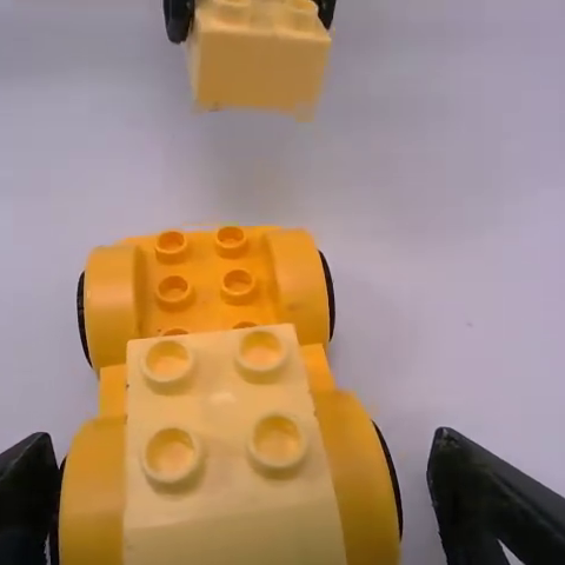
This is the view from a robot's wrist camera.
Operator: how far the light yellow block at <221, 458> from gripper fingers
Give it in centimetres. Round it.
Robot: About 3 centimetres from the light yellow block at <221, 458>.
